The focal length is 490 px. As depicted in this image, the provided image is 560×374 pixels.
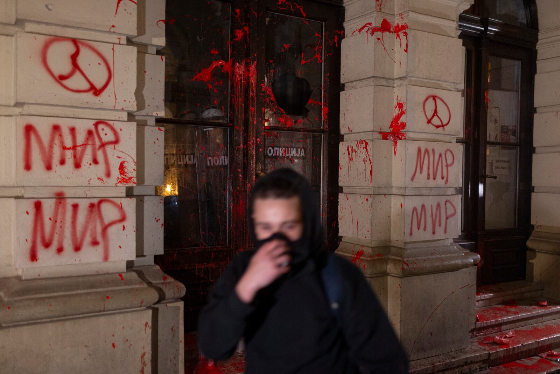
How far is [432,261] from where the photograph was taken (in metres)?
4.51

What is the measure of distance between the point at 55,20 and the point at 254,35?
190cm

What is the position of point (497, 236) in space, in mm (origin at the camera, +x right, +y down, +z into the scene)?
(2794, 639, 6309)

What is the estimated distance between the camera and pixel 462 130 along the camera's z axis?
593 cm

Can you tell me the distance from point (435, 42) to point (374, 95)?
78 cm

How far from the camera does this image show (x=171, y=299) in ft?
11.2

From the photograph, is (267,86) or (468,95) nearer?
(267,86)

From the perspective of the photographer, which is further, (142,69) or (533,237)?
(533,237)

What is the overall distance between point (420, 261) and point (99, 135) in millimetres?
2937

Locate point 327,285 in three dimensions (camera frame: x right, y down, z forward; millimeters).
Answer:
(154, 319, 1583)

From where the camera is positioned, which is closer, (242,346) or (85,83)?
(85,83)

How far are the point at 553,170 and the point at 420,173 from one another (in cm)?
276

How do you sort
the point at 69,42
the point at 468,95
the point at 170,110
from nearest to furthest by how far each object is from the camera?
the point at 69,42 → the point at 170,110 → the point at 468,95

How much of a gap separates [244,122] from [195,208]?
904 mm

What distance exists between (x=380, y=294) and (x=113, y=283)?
2402 mm

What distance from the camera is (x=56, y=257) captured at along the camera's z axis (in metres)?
3.04

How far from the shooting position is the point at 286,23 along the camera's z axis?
4.71m

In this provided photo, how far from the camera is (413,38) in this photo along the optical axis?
443 centimetres

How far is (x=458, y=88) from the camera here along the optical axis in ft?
15.8

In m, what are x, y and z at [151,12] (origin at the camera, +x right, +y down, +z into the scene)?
(-0.91, -1.23, 3.48)

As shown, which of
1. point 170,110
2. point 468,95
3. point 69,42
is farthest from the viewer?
point 468,95

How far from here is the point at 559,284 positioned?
6195mm

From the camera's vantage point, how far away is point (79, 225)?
10.2 ft
